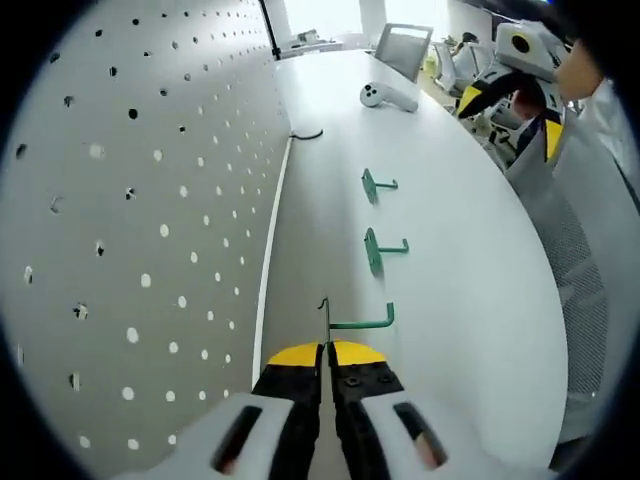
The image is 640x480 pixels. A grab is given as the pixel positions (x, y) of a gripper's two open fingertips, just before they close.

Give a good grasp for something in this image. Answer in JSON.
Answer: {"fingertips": [[355, 190], [380, 186]]}

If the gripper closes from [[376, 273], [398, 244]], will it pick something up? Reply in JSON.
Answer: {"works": false, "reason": "slips"}

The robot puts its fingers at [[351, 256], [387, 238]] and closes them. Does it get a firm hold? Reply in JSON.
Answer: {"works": true}

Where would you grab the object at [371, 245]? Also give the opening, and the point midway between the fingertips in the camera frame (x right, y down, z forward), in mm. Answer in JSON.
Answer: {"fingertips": [[355, 255], [386, 249]], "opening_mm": 31, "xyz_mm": [46, 8, 197]}

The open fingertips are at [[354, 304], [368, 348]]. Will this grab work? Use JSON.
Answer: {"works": true}

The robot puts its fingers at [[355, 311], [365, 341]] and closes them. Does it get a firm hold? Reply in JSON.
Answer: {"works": true}

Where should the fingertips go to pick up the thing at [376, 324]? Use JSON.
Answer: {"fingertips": [[356, 307], [368, 345]]}

